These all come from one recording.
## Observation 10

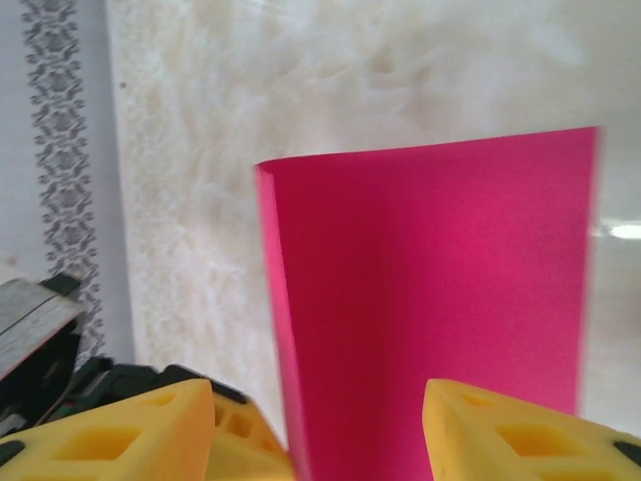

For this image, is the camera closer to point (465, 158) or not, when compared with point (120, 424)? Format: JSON {"estimate": false}
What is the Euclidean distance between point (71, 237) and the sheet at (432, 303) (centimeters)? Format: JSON {"estimate_cm": 65.6}
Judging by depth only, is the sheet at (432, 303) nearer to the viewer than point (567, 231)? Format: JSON {"estimate": false}
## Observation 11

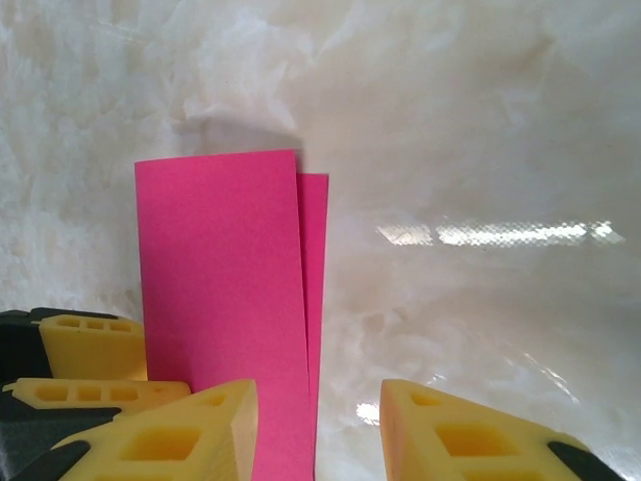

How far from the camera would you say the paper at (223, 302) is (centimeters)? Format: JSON {"estimate_cm": 16.8}
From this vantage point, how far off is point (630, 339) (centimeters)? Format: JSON {"estimate_cm": 9.9}
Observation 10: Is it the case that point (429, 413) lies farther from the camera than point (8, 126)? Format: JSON {"estimate": false}
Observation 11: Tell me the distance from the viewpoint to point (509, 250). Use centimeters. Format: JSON {"estimate_cm": 11.4}
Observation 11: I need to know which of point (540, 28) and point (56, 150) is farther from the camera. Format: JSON {"estimate": "point (56, 150)"}
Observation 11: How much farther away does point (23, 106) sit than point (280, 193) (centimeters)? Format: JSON {"estimate_cm": 16.3}
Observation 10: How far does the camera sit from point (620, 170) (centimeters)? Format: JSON {"estimate_cm": 10.3}
